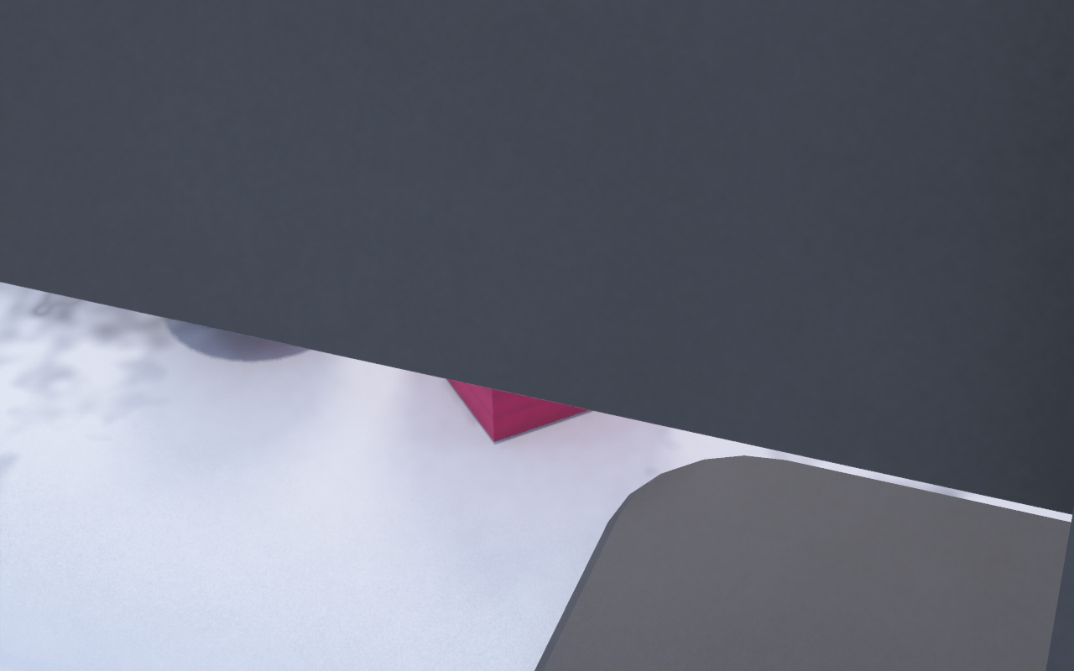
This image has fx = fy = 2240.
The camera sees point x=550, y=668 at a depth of 362 mm.
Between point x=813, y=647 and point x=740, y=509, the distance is 35 mm.
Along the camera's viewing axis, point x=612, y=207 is 269 mm out.
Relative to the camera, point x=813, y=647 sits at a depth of 365 mm.
